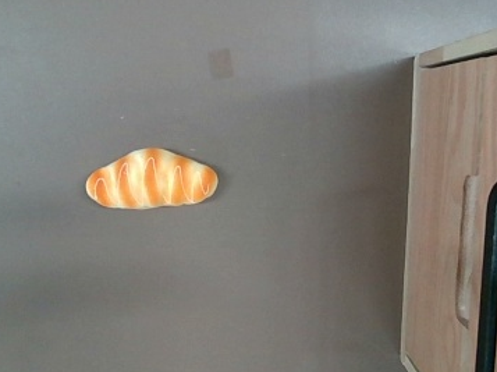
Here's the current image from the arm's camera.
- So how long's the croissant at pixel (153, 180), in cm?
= 13.8
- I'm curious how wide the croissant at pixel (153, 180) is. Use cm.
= 6.2
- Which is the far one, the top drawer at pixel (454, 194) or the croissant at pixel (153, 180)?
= croissant
